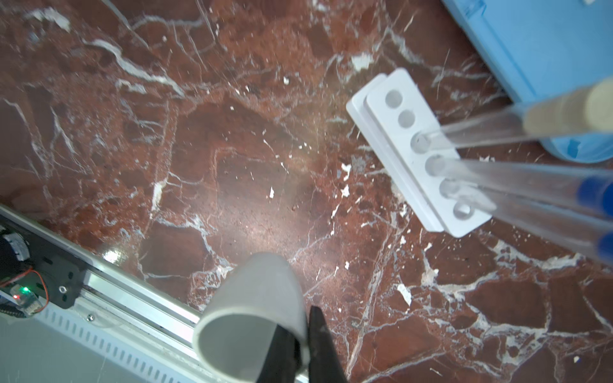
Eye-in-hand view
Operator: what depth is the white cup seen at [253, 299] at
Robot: Somewhere near 7.5cm.
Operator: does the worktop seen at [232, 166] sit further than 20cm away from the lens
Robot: yes
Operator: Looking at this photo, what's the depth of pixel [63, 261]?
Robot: About 28.0cm.
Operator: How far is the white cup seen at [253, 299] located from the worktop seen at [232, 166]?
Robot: Looks like 19.3cm.
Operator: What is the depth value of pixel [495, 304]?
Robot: I'd say 24.4cm.
